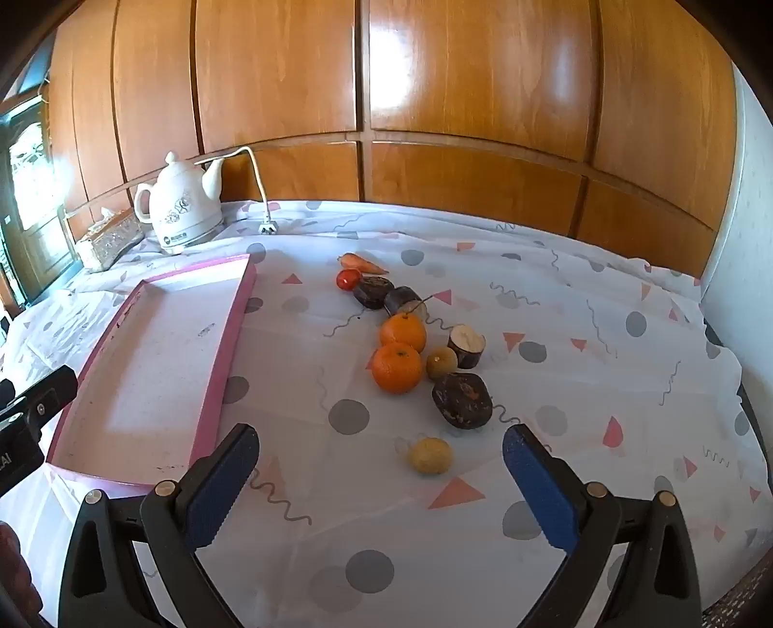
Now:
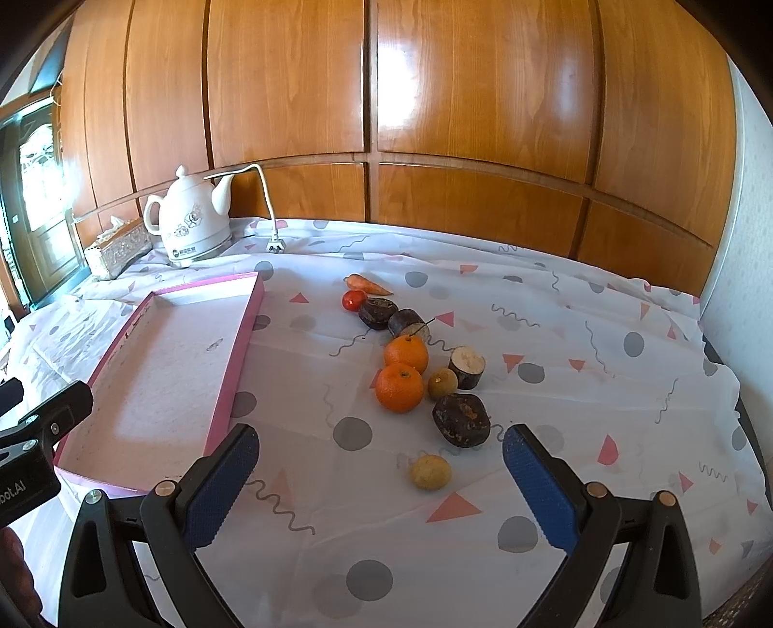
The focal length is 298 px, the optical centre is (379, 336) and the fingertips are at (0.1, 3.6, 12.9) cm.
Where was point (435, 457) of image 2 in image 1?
[435, 440]
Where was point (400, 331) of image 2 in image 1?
[397, 309]
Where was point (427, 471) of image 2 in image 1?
[427, 455]
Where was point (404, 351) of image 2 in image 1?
[400, 330]
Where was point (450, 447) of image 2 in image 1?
[451, 429]
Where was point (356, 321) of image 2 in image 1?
[351, 300]
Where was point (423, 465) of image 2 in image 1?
[423, 449]
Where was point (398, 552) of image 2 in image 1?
[398, 542]
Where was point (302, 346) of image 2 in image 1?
[295, 328]
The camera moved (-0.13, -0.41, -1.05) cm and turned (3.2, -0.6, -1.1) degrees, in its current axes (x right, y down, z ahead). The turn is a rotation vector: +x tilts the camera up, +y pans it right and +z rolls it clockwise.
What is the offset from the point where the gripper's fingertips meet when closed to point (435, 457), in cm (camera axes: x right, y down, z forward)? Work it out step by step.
In image 1: (435, 440)
Lens distortion: small
With the camera's turn undone = (435, 440) rotated by (-3.2, 0.6, 1.1) degrees = (437, 460)
Disparity in y = 460 - 457 = 3 px, too small to triangulate
Depth ≈ 18.7 cm
Right of the camera ≈ 3.7 cm
Down from the camera ≈ 8.2 cm
From the fingertips = (right, down, depth) - fingertips = (3.7, 8.2, 18.7) - (0.1, 3.6, 12.9) = (3.6, 4.6, 5.8) cm
Between the fingers? no
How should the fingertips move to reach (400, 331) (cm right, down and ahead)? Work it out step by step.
In image 1: (397, 309)
Lens distortion: small
With the camera's turn undone = (397, 309) rotated by (-3.2, 0.6, 1.1) degrees = (400, 326)
Disparity in y = 326 - 331 = -5 px, too small to triangulate
Depth ≈ 28.9 cm
Right of the camera = (x - centre x) * depth / focal length = (400 - 379) * 28.9 / 298 = 2.0 cm
Down from the camera = (y - centre y) * depth / focal length = (331 - 336) * 28.9 / 298 = -0.5 cm
From the fingertips = (right, down, depth) - fingertips = (2.0, -0.5, 28.9) - (0.1, 3.6, 12.9) = (1.9, -4.1, 16.0) cm
Between the fingers? no
